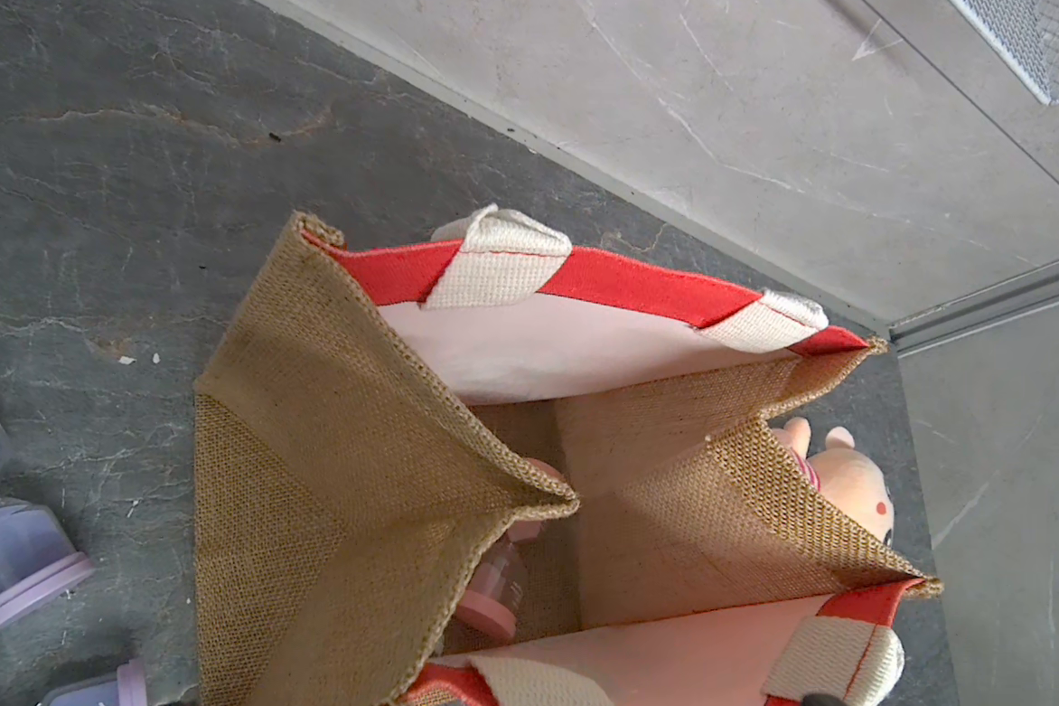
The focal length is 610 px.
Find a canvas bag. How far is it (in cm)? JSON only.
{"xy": [401, 369], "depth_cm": 17.3}
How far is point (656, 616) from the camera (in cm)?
33.6
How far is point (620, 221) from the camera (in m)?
0.575
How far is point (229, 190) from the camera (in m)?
0.386
